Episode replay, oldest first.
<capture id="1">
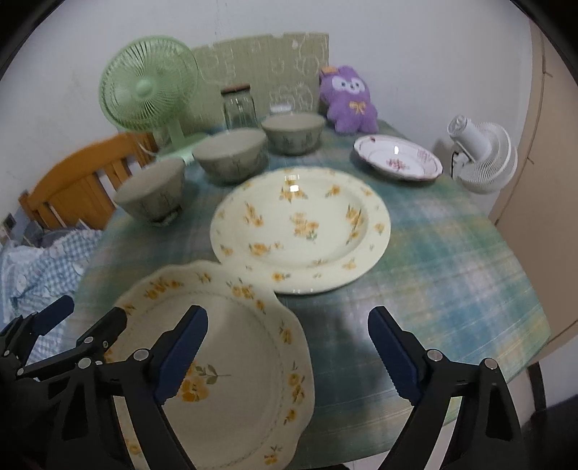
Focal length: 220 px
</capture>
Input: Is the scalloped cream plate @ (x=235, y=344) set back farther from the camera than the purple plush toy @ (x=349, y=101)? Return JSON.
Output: {"result": false}
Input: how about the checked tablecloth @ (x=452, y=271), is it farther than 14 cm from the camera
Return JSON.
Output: {"result": true}
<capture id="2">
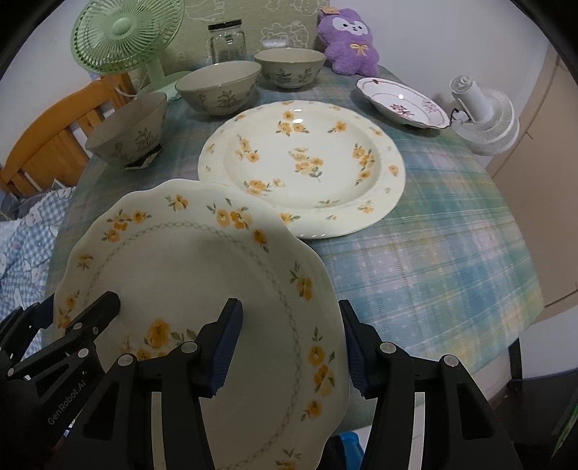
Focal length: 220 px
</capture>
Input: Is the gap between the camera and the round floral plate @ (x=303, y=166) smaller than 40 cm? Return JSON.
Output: {"result": true}
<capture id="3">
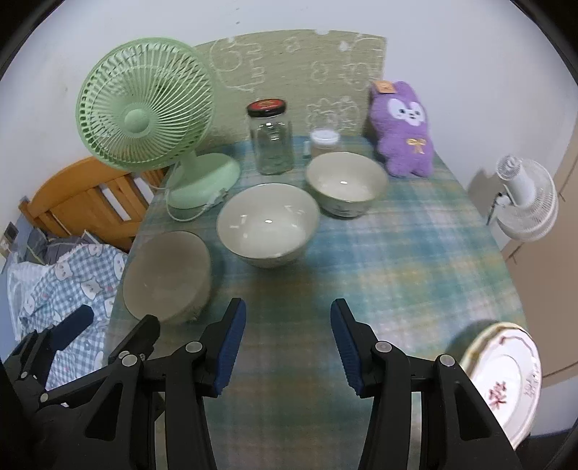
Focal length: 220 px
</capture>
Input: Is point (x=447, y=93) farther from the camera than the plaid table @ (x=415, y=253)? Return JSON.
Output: {"result": true}
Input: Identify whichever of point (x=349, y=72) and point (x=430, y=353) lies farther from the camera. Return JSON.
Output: {"result": "point (x=349, y=72)"}
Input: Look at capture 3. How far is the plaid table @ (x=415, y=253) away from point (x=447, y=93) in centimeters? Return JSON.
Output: {"result_cm": 44.8}
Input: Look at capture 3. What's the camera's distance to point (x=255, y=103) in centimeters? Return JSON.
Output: {"result_cm": 33.9}
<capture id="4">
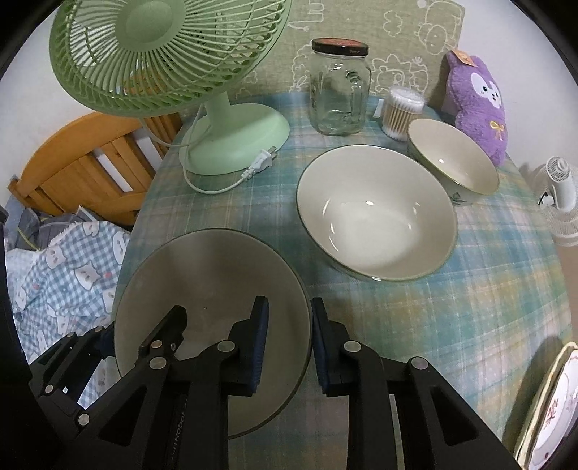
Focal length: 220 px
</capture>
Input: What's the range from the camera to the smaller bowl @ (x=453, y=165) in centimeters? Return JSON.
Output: {"result_cm": 21.2}
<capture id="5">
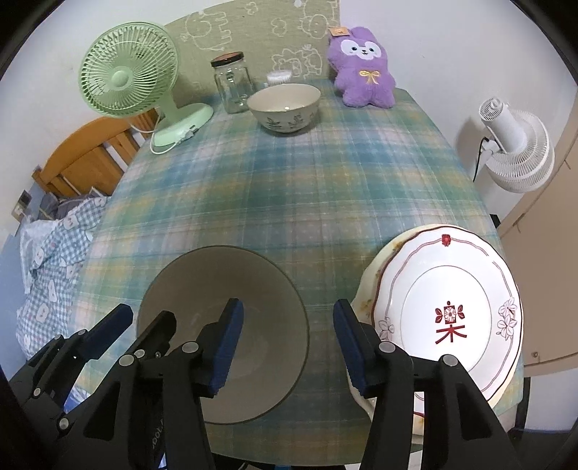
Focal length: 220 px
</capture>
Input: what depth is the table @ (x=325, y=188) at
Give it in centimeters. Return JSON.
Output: {"result_cm": 28.4}
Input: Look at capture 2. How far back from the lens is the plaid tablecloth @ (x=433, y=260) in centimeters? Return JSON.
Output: {"result_cm": 18.1}
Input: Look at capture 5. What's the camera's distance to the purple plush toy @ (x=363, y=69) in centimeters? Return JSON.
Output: {"result_cm": 32.1}
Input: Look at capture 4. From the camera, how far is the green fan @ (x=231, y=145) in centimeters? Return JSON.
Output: {"result_cm": 26.4}
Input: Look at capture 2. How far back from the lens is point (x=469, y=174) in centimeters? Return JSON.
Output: {"result_cm": 24.1}
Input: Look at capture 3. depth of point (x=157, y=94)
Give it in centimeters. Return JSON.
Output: {"result_cm": 18.6}
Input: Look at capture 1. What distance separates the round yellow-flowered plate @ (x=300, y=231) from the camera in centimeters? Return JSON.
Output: {"result_cm": 26.5}
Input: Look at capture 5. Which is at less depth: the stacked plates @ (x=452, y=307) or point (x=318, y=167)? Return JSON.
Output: {"result": "stacked plates @ (x=452, y=307)"}
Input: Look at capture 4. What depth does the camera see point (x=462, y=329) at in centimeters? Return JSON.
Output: {"result_cm": 15.6}
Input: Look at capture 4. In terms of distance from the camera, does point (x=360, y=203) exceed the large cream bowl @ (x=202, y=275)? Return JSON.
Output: {"result": true}
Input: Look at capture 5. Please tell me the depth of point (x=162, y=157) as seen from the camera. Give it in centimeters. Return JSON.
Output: {"result_cm": 39.1}
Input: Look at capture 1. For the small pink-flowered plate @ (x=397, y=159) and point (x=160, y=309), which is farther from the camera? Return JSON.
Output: {"result": "small pink-flowered plate @ (x=397, y=159)"}
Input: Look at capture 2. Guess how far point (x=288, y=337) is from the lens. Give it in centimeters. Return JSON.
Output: {"result_cm": 10.8}
